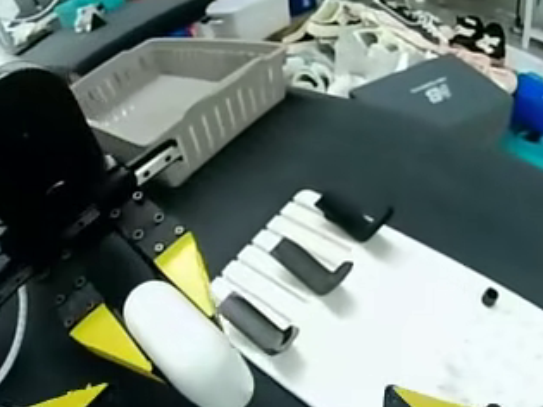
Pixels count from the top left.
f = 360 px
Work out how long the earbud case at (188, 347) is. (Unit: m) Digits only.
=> 0.056
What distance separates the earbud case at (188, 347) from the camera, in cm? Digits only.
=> 11.0
